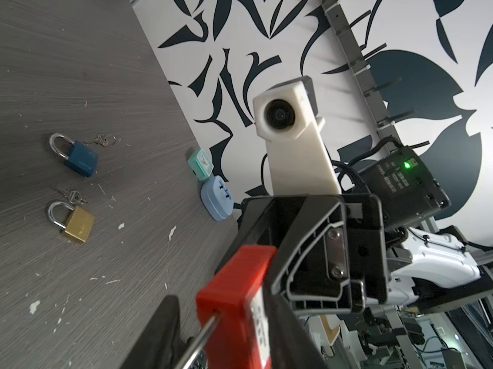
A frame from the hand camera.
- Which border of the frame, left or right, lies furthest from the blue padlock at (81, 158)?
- Right.
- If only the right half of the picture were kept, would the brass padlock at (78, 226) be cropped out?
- Yes.
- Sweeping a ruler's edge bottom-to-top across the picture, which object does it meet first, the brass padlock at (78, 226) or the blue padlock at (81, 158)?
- The brass padlock.
